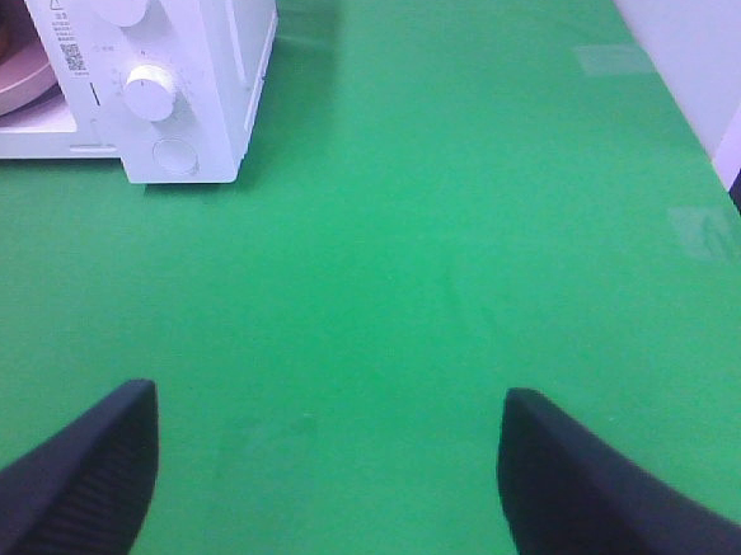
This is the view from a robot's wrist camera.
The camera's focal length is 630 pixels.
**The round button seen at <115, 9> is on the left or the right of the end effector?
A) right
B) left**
B

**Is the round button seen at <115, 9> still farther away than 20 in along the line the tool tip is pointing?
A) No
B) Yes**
A

